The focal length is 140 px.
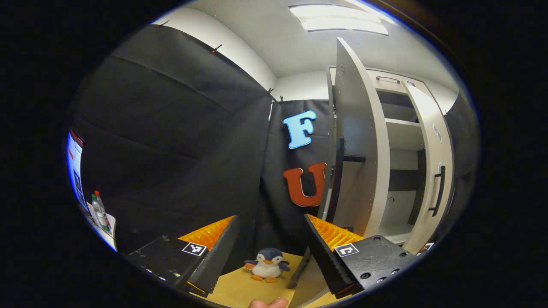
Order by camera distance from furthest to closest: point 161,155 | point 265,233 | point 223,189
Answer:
point 265,233 → point 223,189 → point 161,155

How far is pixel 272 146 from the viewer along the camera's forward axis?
3.477 feet

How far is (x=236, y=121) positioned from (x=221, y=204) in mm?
551

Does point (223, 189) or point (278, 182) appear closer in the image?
point (223, 189)

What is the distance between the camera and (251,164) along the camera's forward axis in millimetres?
908

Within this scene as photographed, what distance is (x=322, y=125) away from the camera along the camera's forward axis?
1.01 meters

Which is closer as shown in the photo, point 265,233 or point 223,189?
point 223,189

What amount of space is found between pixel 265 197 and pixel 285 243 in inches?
17.51

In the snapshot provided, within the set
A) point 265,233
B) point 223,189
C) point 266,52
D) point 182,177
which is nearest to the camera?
point 182,177

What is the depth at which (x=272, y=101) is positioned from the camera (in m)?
1.21

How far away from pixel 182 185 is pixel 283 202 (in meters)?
0.68

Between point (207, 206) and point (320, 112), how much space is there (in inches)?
42.89

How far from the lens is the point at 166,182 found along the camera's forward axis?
1.389ft

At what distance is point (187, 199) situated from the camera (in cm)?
51.1

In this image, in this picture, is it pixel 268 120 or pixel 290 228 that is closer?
pixel 290 228

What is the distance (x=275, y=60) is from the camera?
1.54 metres

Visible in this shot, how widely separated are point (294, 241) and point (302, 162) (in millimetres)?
690

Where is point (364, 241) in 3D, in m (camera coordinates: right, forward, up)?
(0.062, 0.063, -0.067)

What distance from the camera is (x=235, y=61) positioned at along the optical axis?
1.08 metres

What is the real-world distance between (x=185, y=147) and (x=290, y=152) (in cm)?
74.1

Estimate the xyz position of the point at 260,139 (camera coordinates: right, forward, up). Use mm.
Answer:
(-116, 999, 140)

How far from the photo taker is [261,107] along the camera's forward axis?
100.0cm

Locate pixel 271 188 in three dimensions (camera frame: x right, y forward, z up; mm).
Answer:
(-40, 957, -258)
